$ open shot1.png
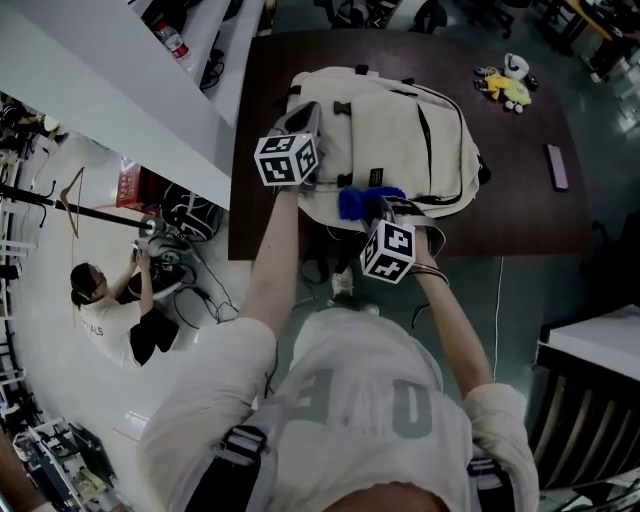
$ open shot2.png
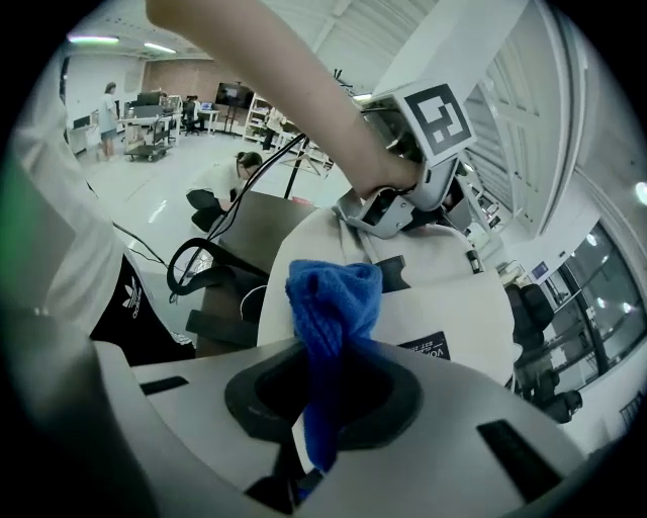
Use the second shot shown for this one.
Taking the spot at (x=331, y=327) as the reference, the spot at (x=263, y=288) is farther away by 3 in.
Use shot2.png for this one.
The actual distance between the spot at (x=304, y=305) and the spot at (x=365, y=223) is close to 4 in.
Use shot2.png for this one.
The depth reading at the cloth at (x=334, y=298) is 4 in.
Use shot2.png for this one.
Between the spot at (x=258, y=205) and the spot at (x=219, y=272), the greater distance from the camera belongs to the spot at (x=258, y=205).
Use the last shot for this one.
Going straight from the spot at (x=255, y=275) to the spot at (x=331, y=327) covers 5 in.
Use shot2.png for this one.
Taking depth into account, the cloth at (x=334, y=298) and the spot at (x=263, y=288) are 5 in apart.
